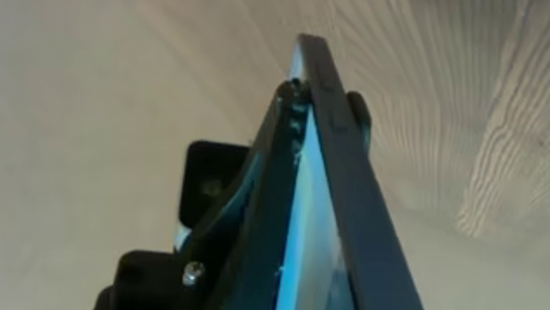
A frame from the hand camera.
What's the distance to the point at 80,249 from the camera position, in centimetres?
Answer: 69.4 centimetres
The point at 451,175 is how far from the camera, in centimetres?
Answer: 64.1 centimetres
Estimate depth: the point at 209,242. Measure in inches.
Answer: 6.5 inches
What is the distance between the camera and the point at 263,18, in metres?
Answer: 0.487 metres
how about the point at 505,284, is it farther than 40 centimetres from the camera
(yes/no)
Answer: yes
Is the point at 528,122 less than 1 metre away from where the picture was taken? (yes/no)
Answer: yes
